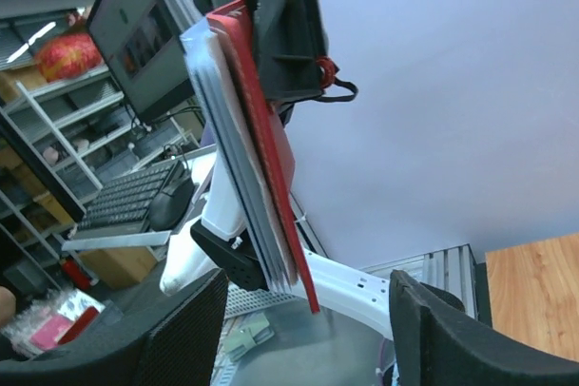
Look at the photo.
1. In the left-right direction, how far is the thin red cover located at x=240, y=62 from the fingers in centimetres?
Left by 4.0 cm
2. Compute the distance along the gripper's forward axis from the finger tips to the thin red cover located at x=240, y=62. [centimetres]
12.6 cm
